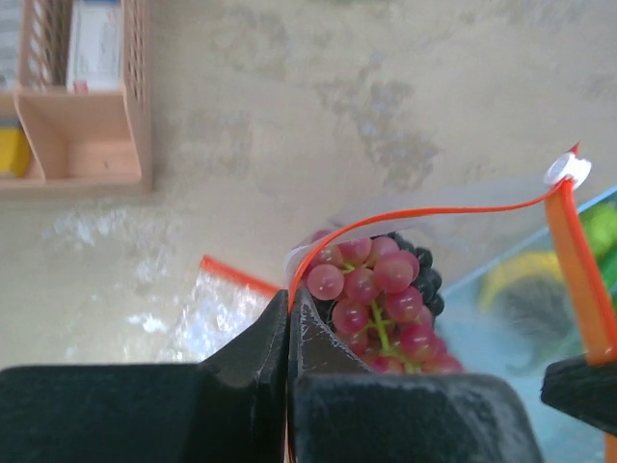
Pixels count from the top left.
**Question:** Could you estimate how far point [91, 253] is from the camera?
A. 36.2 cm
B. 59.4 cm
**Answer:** A

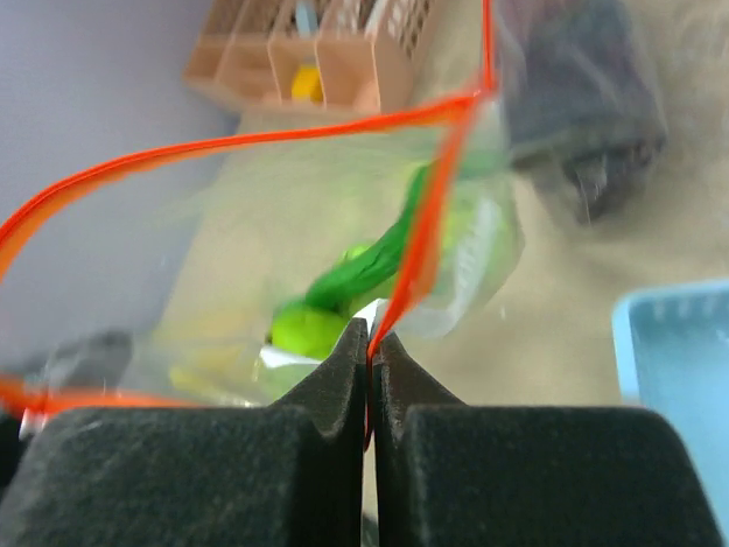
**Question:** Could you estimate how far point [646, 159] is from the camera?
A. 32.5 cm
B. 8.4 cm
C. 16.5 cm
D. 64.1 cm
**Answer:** A

